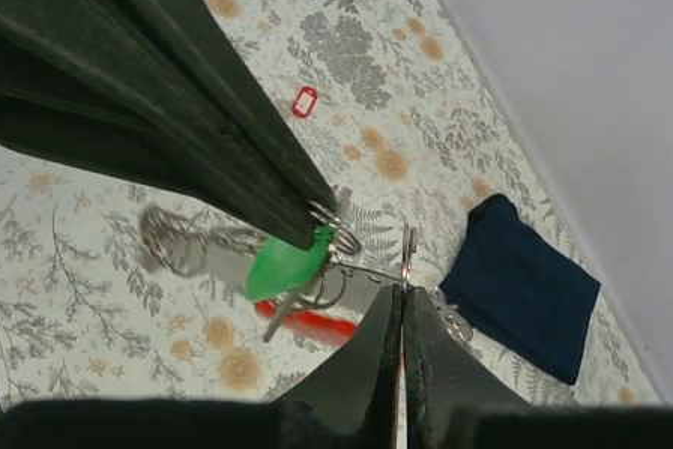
To get to the folded dark blue cloth seen at (x=520, y=283) in this view, which way must the green-headed key slide, left or right?
right
If the fingers spread to 0.17 meters, is the folded dark blue cloth seen at (x=520, y=283) too wide for them? Return a boolean.
true
When the folded dark blue cloth seen at (x=520, y=283) is the comparison point, does the green-headed key sit closer to the camera or farther from it?
closer
To bring the folded dark blue cloth seen at (x=520, y=283) over to the small red-rimmed tag, does the robot need to move it down or up in the image?
up
In this photo, would you say the green-headed key is down or up from the small red-rimmed tag?
down
Is the folded dark blue cloth seen at (x=520, y=283) found to the left or right of the small red-rimmed tag in this wrist-cam image?
right
